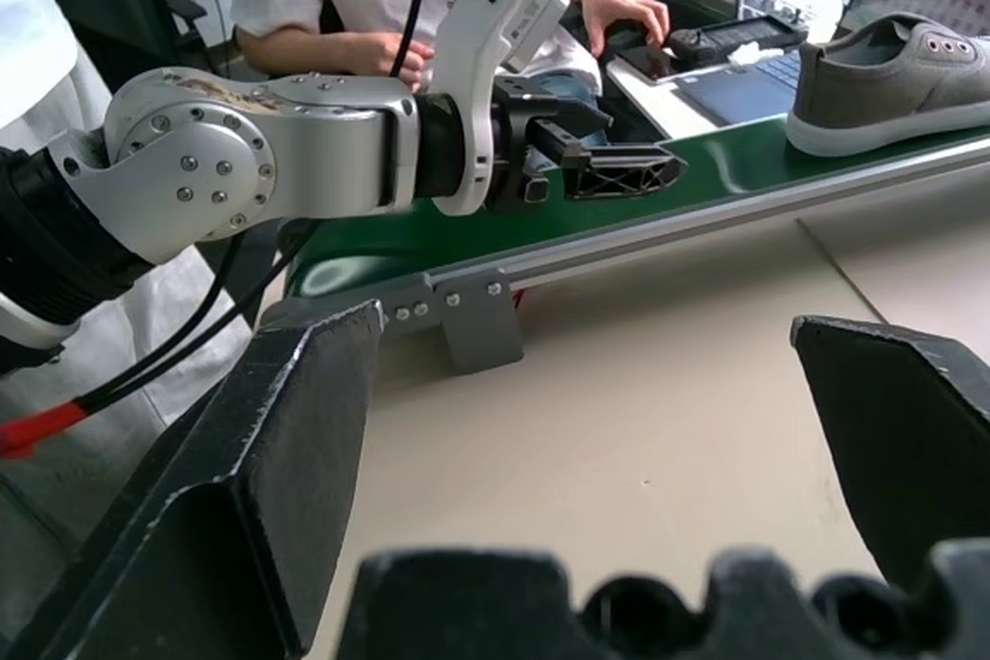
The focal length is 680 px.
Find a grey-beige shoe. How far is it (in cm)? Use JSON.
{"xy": [899, 79], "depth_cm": 35.7}
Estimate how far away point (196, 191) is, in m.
0.237
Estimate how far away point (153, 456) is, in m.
0.063
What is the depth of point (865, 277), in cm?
40.2
